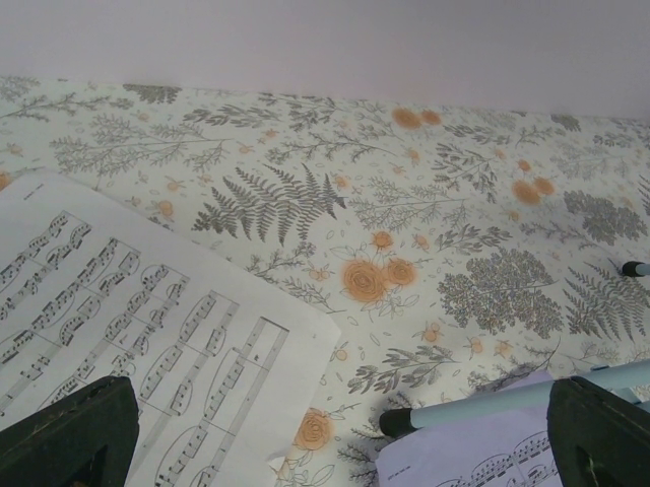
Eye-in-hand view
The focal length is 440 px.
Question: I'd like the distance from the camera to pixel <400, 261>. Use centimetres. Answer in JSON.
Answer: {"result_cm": 43.8}

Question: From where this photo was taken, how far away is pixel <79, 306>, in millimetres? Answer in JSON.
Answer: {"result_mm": 331}

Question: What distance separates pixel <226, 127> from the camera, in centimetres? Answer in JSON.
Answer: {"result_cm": 47.7}

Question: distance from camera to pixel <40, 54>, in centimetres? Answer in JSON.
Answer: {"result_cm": 42.6}

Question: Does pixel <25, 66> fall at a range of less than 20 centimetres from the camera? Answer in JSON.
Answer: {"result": false}

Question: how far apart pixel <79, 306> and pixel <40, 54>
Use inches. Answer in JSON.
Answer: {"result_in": 10.5}

